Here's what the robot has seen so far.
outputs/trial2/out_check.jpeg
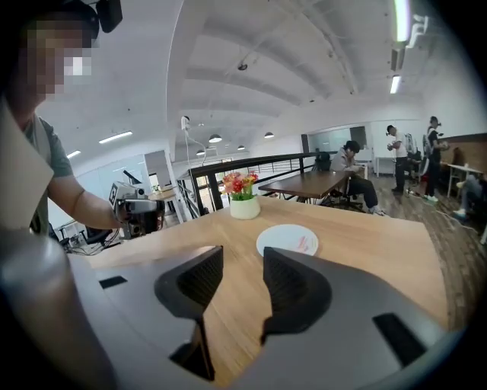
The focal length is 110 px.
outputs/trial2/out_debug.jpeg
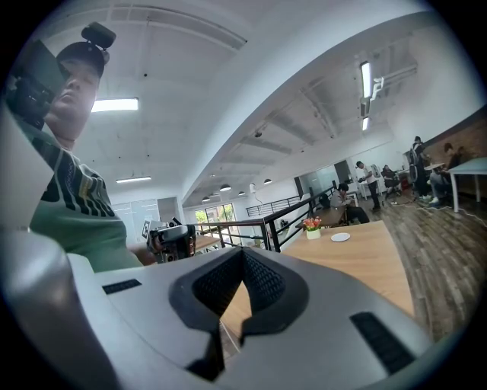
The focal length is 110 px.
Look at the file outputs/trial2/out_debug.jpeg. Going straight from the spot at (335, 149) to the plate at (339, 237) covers 22 feet.
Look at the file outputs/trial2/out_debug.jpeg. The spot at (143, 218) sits 12 feet from the camera.
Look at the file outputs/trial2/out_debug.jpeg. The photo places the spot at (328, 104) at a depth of 8 feet.
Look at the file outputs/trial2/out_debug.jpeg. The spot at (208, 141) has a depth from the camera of 7 feet.
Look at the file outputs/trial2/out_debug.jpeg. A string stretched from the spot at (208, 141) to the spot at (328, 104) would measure 12 feet.
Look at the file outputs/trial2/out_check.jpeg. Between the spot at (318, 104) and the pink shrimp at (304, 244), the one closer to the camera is the pink shrimp at (304, 244).
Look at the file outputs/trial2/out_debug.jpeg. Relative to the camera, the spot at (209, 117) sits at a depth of 7 feet.
